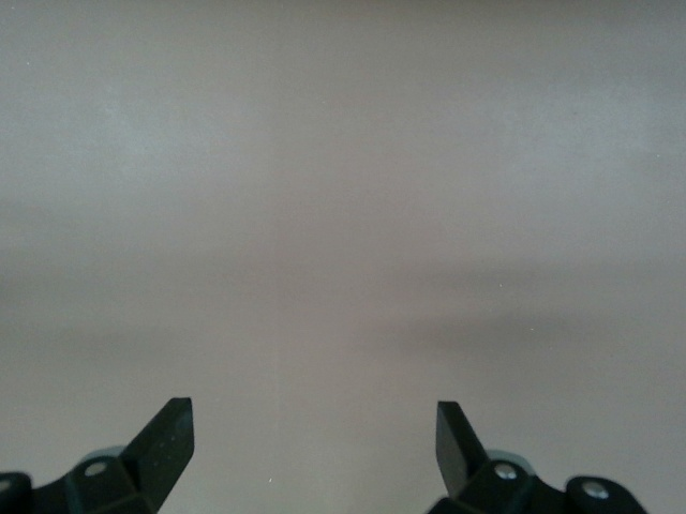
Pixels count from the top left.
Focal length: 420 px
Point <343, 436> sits 587 millimeters from the camera.
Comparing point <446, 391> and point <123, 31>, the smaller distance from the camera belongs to point <123, 31>.
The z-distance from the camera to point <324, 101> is 508 millimeters.
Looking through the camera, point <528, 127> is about 526 millimeters away.
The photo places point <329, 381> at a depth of 571 millimeters.
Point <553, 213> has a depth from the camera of 546 millimeters.
